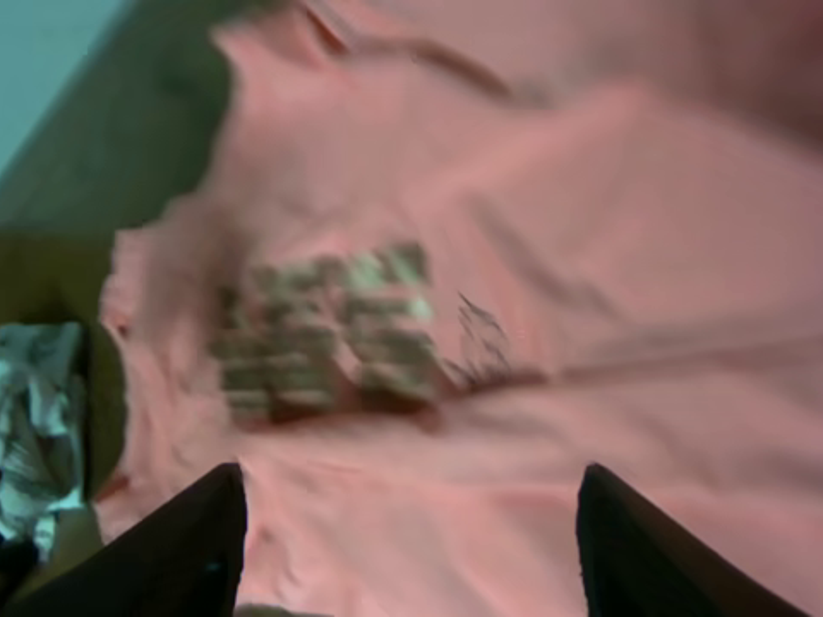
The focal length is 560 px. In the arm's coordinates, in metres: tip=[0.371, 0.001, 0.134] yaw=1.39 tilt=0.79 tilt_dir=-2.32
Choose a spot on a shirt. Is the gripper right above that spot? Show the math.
Shirt: pixel (691, 343)
Where the gripper would land: (663, 392)
Gap right in the picture ≈ 0.009 m
Gap up in the picture ≈ 0.019 m
Picture right, in the arm's axes = (cos(yaw), sin(yaw)) = (cos(1.39), sin(1.39)) = (0.180, 0.984)
Picture up, in the arm's axes = (-sin(yaw), cos(yaw)) = (-0.984, 0.180)
Move = gap right · picture right + gap up · picture up = 0.009 · (0.180, 0.984) + 0.019 · (-0.984, 0.180) = (-0.017, 0.012) m
Target = tip + move = (0.371, 0.001) + (-0.017, 0.012) = (0.354, 0.013) m
Distance to move = √((-0.017)² + 0.012²) = 0.021 m
Lined up (within 0.02 m)? 0.021 ≥ 0.02, so no
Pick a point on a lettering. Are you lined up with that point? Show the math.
Lettering: pixel (324, 326)
Where the gripper would land: (663, 392)
Gap right in the picture ≈ -0.188 m
Gap up in the picture ≈ 0.014 m
Picture right, in the arm's axes = (cos(yaw), sin(yaw)) = (cos(1.39), sin(1.39)) = (0.180, 0.984)
Picture up, in the arm's axes = (-sin(yaw), cos(yaw)) = (-0.984, 0.180)
Move = gap right · picture right + gap up · picture up = -0.188 · (0.180, 0.984) + 0.014 · (-0.984, 0.180) = (-0.048, -0.182) m
Target = tip + move = (0.371, 0.001) + (-0.048, -0.182) = (0.323, -0.181) m
Distance to move = √((-0.048)² + (-0.182)²) = 0.188 m
Lined up (within 0.02 m)? 0.188 ≥ 0.02, so no
